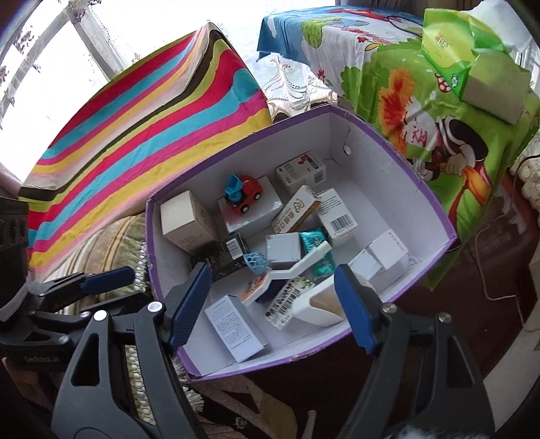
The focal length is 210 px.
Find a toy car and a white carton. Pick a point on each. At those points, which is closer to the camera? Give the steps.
Toy car: pixel (242, 191), depth ≈ 28.4 cm
White carton: pixel (188, 226), depth ≈ 24.0 cm
Depths: 24.0 < 28.4
Closer: white carton
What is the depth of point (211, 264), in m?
0.27
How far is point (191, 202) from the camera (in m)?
0.25
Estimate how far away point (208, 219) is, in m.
0.30
